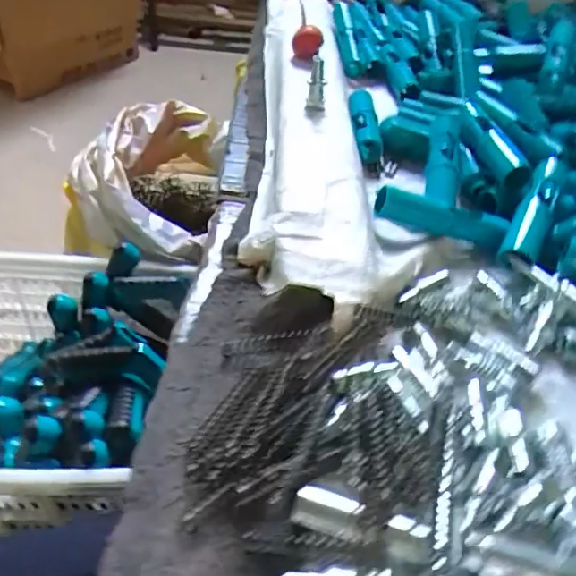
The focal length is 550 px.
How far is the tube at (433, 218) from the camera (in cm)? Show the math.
Edges: (375, 201), (504, 237)
Real span ≈ 11.8 cm
Apparent span = sqrt((504 - 375)^2 + (237 - 201)^2) = 134 px
Depth = focal length * real span / apparent span = 550 * 11.8 / 134 = 48.4 cm
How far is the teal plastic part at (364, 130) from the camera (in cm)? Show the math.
Edges: (358, 89), (375, 171)
Real span ≈ 9.3 cm
Apparent span = sqrt((375 - 358)^2 + (171 - 89)^2) = 84 px
Depth = focal length * real span / apparent span = 550 * 9.3 / 84 = 60.9 cm
